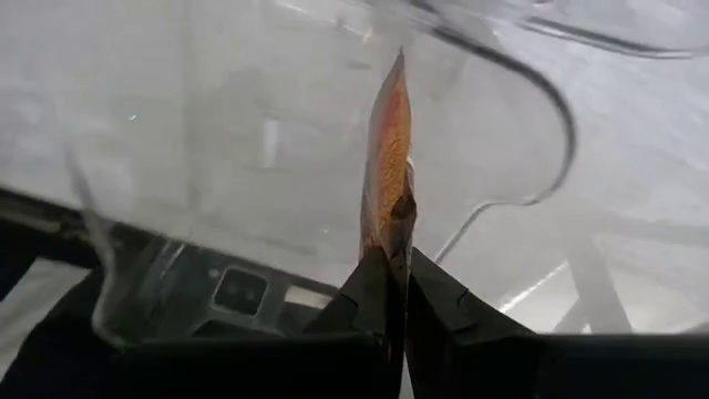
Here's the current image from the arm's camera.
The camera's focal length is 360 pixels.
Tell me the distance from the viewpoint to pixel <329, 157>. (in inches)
roughly 9.5in

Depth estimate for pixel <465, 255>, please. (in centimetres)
roughly 29.5cm

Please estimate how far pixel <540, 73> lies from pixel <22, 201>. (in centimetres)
roughly 42.4cm

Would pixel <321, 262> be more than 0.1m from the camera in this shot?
yes

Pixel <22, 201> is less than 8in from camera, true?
no

